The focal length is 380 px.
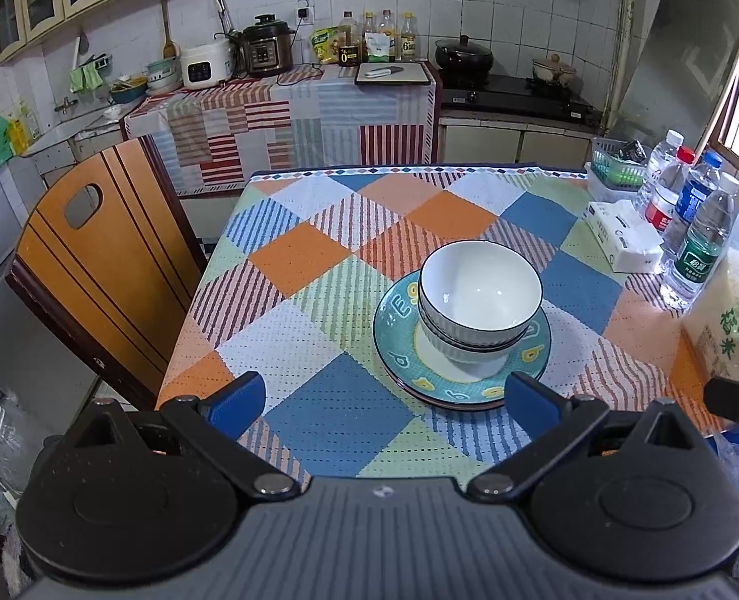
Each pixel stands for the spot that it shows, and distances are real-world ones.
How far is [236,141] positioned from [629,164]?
1.388 metres

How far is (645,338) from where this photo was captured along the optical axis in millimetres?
424

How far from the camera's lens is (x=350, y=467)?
1.157ft

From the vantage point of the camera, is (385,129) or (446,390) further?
(385,129)

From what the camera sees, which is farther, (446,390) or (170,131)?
(170,131)

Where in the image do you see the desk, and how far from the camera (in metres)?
(325, 258), 0.570 metres

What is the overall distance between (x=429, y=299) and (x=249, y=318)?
0.272m

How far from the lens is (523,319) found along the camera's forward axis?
1.015 feet

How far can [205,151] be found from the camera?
4.616ft

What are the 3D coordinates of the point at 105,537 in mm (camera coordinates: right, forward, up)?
(-42, 39, -38)

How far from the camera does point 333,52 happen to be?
1.444m

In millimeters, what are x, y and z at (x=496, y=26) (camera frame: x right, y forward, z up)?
(590, 1353, 1286)

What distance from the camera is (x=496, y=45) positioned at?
1426mm

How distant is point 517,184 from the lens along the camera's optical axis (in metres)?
0.698

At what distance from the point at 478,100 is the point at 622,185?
94.6 centimetres

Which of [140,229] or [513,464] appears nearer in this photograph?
[513,464]

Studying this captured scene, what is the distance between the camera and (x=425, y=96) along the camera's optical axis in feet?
4.132
